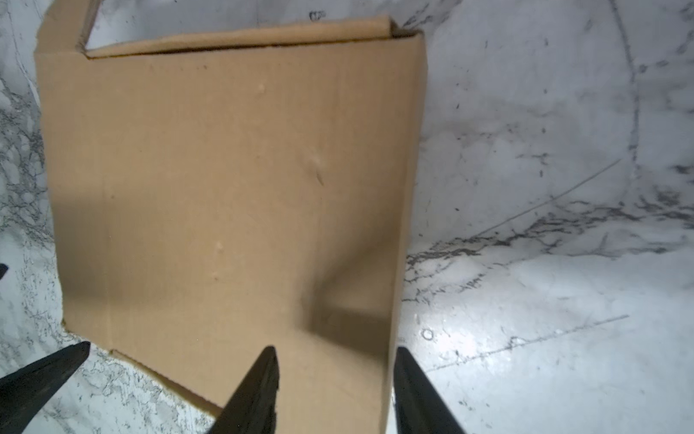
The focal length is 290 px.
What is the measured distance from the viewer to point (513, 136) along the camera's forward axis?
117mm

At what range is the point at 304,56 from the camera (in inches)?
3.58

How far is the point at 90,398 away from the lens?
30.0cm

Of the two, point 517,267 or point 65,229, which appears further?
point 65,229

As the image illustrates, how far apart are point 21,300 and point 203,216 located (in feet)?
1.30

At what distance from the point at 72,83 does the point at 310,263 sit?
152 mm

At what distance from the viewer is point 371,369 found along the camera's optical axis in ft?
0.34

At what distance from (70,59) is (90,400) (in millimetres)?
328

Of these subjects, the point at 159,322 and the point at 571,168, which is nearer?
the point at 571,168

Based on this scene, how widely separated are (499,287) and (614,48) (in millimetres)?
92

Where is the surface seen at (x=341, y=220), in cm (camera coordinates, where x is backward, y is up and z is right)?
(-9.8, -0.1, -0.2)

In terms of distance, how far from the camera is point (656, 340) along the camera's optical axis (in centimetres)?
11.2

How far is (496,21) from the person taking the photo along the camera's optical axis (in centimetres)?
11.2

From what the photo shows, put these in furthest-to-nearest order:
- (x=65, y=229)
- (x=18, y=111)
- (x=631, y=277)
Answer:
(x=18, y=111) → (x=65, y=229) → (x=631, y=277)

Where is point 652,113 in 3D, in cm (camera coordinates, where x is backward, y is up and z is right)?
(-10.0, 3.3, 10.5)

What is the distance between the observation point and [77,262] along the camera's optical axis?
165mm

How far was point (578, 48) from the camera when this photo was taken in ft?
0.34

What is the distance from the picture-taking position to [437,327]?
0.14 metres

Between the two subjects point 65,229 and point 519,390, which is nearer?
point 519,390

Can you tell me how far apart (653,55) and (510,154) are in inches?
1.97

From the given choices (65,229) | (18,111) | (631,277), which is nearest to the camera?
(631,277)

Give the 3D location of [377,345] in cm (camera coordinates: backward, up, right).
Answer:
(-10.2, -4.1, 1.0)

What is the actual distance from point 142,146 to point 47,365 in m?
0.16
